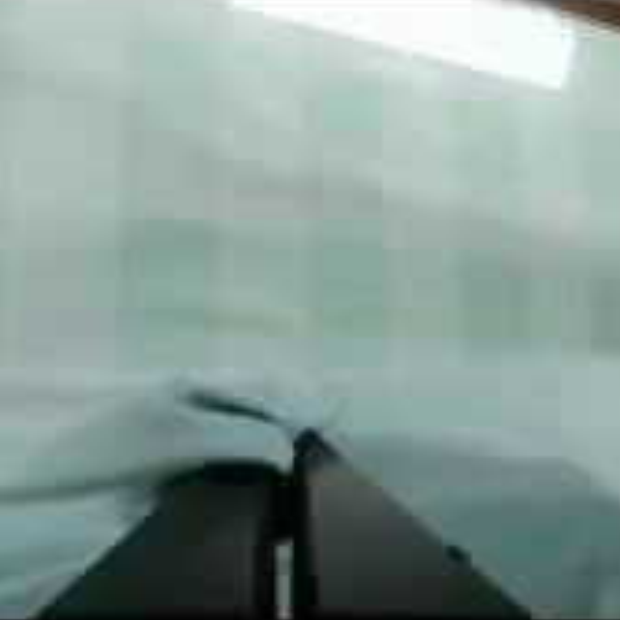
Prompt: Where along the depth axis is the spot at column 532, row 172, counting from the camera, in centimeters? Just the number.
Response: 43.0

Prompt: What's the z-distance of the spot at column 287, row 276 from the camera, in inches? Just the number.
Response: 14.0

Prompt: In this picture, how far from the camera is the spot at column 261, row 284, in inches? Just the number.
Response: 13.8

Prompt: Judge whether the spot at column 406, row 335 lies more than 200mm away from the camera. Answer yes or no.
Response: yes

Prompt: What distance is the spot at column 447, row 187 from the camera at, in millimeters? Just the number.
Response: 402

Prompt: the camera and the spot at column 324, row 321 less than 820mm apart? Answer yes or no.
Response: yes

